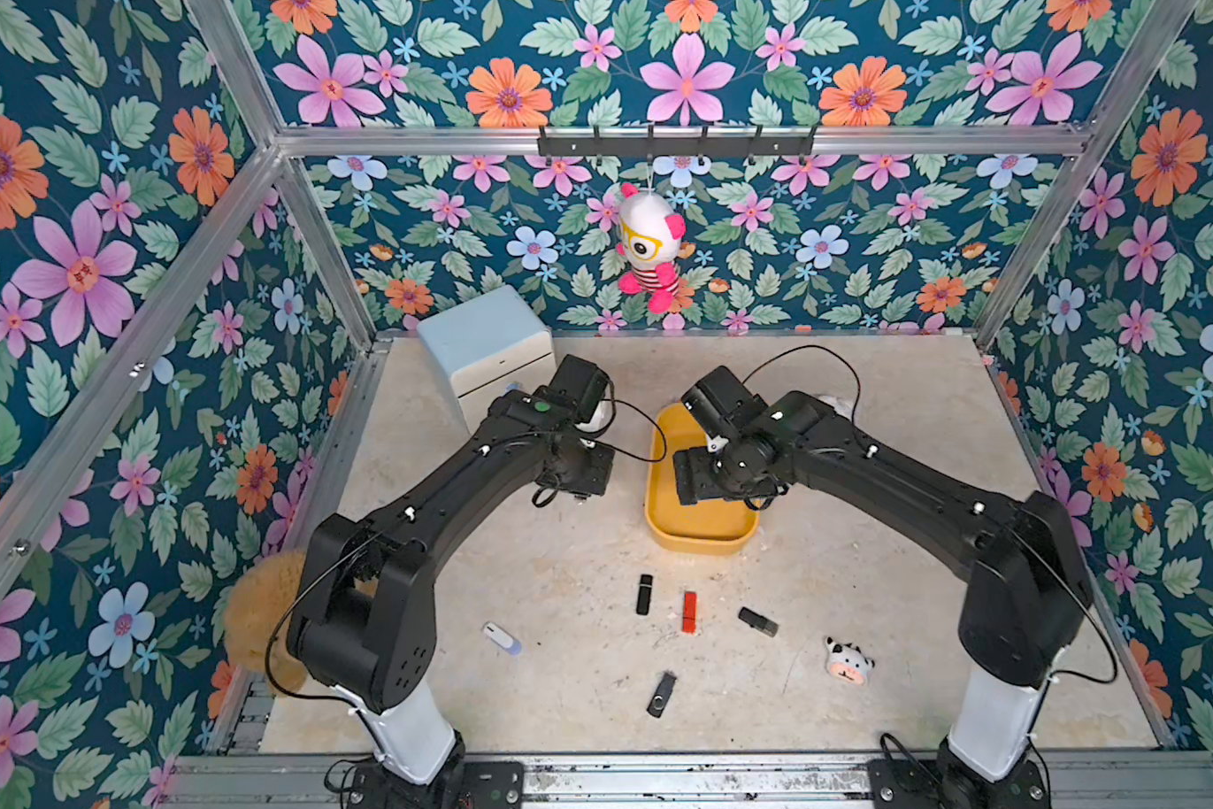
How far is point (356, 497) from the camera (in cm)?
101.2
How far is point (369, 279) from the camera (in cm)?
117.9
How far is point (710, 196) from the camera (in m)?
1.048
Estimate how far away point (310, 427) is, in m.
1.100
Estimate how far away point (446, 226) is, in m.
1.089
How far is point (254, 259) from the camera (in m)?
0.939
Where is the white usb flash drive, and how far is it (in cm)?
(495, 633), 87.2 cm
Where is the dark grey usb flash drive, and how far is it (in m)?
(751, 618), 0.886 m
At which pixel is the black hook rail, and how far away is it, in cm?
(596, 144), 93.6 cm
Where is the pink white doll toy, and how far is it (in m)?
(652, 236), 0.991 m
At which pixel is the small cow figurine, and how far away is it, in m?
(849, 664), 0.826 m
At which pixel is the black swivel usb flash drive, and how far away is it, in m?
(658, 703), 0.813 m
